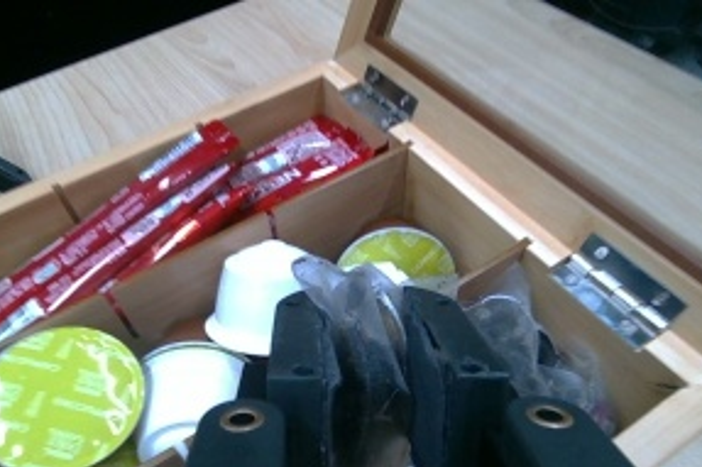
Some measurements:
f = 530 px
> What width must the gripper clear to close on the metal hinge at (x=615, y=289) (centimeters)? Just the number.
2.0
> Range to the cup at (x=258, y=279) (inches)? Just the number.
7.6
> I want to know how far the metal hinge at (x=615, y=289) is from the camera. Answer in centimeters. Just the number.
17.9
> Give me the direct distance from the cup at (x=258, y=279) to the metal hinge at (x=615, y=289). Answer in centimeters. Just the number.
12.3
